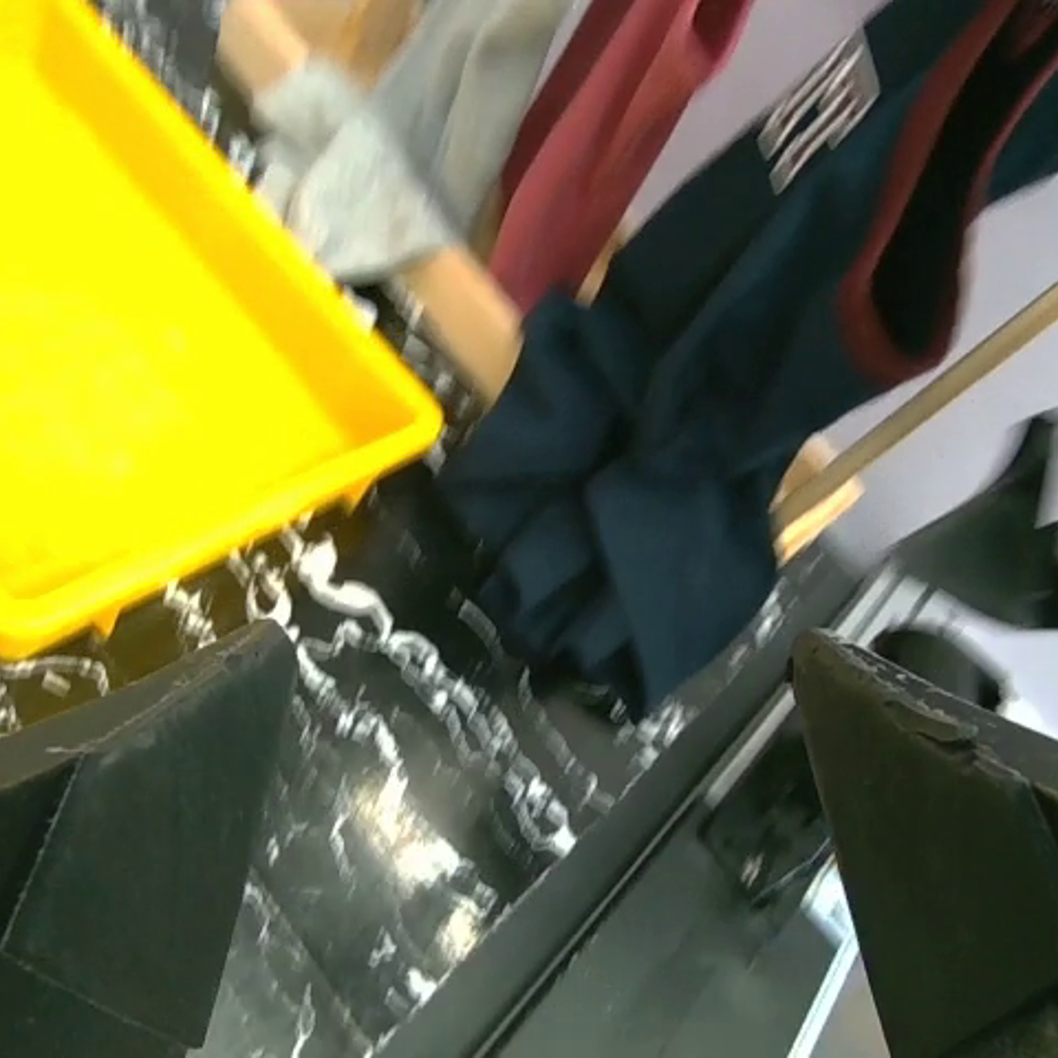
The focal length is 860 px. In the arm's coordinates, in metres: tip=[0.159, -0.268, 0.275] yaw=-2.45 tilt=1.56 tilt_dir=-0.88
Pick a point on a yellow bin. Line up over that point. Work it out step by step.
Yellow bin: pixel (111, 380)
Spot straight below the gripper: (187, 967)
Gap right in the image ≈ -0.114 m
Gap up in the image ≈ 0.262 m
Image right, in the arm's axes = (cos(yaw), sin(yaw)) = (cos(-2.45), sin(-2.45)) = (-0.770, -0.638)
Image up, in the arm's axes = (-sin(yaw), cos(yaw)) = (0.638, -0.770)
Move = gap right × image right + gap up × image up = -0.114 × (-0.770, -0.638) + 0.262 × (0.638, -0.770) = (0.255, -0.129) m
Goal = tip + move = (0.159, -0.268) + (0.255, -0.129) = (0.414, -0.397) m
Length of the move = √(0.255² + (-0.129)²) = 0.286 m
Lined up already (within 0.02 m)? 0.286 ≥ 0.02, so no
